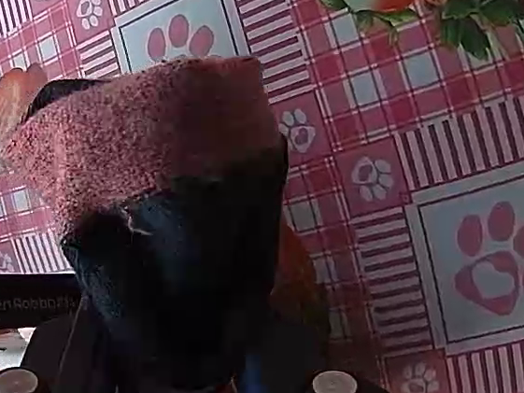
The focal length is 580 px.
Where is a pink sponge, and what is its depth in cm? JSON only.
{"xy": [101, 147], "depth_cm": 9.4}
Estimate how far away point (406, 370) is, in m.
0.230
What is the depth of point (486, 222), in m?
0.212
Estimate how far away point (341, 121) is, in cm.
24.3
